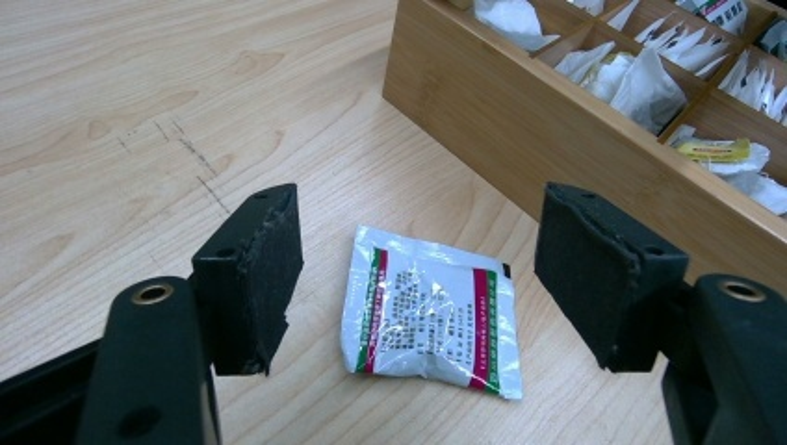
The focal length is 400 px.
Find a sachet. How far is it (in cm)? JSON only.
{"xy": [427, 314], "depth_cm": 17.9}
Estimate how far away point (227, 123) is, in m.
0.24
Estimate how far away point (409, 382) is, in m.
0.17
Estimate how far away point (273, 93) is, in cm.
25.7
